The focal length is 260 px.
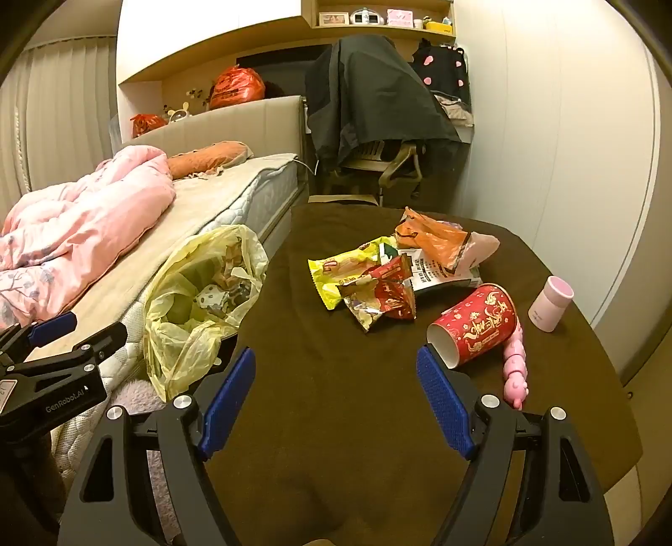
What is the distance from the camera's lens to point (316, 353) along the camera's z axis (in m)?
0.25

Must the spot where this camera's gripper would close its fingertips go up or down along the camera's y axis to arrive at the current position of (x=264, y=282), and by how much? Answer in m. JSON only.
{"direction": "up", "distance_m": 0.037}

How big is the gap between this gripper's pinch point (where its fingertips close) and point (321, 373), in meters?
0.12

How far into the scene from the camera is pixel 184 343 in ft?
0.89

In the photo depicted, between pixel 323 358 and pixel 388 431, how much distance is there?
9.6 centimetres

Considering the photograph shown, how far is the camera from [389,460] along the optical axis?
0.545 ft

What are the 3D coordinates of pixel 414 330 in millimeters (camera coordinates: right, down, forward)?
(88, 54, 283)

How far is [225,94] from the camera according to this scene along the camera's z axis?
1.13 m

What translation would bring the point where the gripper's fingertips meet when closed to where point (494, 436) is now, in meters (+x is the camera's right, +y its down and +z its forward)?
(0.043, 0.007, -0.075)

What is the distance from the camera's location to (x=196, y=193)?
29.86 inches

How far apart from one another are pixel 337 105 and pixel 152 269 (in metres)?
0.98

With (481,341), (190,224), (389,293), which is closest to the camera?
(481,341)

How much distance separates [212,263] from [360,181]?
131.4 centimetres

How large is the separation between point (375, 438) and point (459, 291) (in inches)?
9.47

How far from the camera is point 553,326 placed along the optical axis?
276 millimetres

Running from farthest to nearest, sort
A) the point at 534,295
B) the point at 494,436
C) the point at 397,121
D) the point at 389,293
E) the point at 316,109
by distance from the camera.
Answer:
1. the point at 316,109
2. the point at 397,121
3. the point at 534,295
4. the point at 389,293
5. the point at 494,436

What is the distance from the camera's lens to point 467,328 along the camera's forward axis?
218 mm

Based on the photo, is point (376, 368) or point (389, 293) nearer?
point (376, 368)

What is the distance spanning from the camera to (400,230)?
37.0cm

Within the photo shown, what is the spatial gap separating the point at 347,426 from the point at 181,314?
342 millimetres

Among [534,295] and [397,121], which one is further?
[397,121]

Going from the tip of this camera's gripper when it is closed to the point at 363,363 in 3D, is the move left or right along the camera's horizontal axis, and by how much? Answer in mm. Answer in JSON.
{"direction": "right", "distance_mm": 25}

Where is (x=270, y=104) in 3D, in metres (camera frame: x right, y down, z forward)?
(-0.351, -0.939, 1.101)

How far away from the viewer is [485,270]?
1.303 ft

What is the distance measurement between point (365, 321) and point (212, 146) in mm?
1360

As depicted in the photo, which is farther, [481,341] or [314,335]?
[314,335]

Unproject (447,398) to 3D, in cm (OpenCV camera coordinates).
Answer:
(3.9, 4.0, 7.8)
